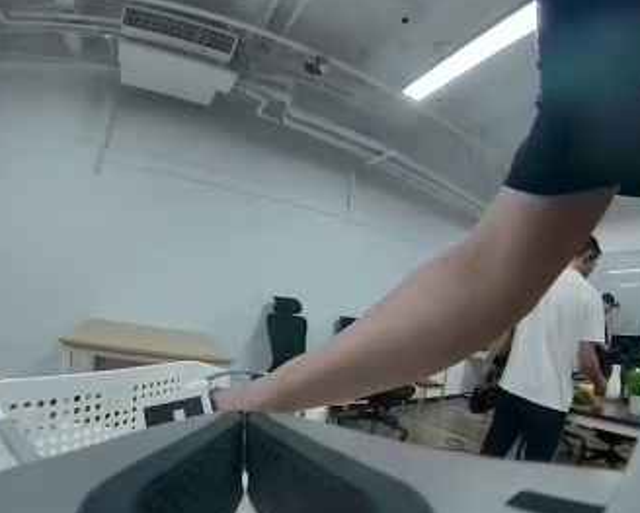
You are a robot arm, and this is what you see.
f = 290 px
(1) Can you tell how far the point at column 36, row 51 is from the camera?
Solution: about 63.1 in
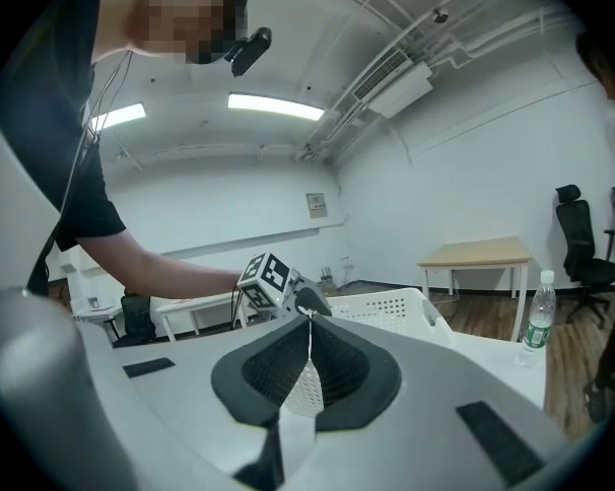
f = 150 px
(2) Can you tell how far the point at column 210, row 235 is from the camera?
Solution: about 90.8 in
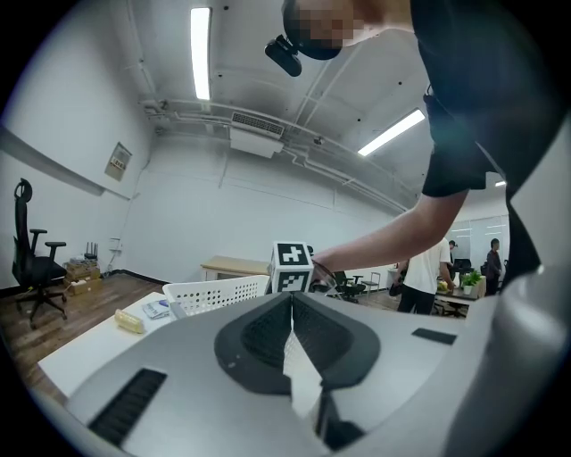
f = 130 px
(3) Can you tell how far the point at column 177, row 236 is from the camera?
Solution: about 80.9 in
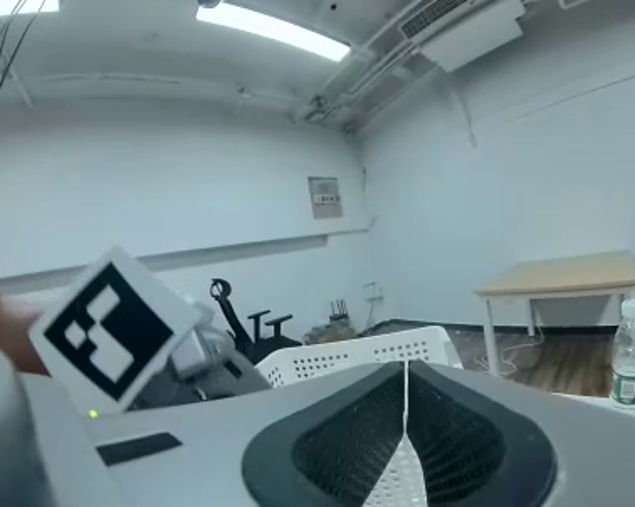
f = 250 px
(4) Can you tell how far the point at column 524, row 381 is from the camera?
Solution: about 50.3 in
